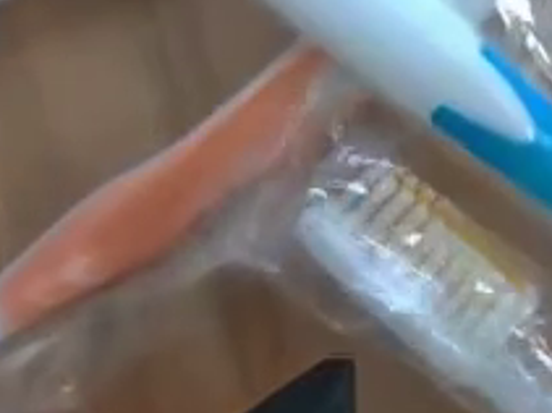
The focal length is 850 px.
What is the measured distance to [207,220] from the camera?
0.409 ft

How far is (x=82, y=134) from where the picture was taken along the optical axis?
4.96 inches

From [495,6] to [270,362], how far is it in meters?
0.06

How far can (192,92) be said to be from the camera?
125 millimetres

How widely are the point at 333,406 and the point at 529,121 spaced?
0.04m

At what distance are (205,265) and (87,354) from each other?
2.1 cm

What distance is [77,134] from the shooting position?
0.414ft

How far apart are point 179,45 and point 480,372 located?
0.205 feet

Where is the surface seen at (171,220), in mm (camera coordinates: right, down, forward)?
(-14, 2, 125)

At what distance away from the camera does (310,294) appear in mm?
124

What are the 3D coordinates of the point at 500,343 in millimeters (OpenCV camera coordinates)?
(32, 19, 116)

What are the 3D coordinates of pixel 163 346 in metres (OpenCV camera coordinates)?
(-0.015, 0.020, 0.126)

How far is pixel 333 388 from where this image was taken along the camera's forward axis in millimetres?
93

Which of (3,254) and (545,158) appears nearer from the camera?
(545,158)

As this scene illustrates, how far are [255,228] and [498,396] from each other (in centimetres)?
4.3

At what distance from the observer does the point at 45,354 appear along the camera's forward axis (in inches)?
5.02

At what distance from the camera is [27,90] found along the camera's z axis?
0.13 m

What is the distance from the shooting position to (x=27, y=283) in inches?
5.01

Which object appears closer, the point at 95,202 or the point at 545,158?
the point at 545,158
